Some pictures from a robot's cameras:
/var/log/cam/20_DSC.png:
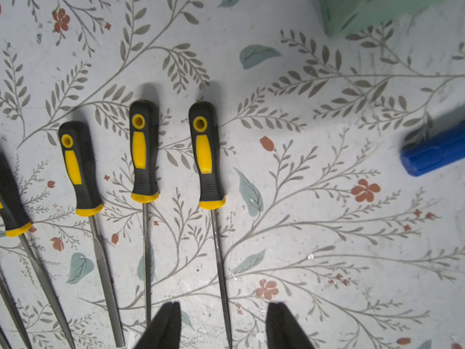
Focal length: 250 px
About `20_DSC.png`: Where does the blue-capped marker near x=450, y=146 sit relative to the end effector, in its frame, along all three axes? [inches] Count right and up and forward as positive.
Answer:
(+4.5, +1.6, +2.3)
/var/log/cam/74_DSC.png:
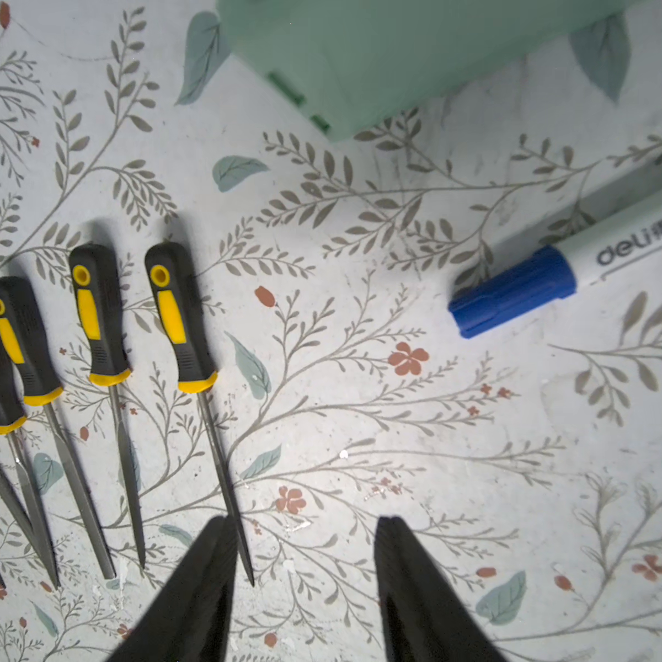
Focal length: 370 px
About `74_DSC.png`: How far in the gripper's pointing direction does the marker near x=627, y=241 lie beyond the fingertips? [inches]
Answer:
1.9
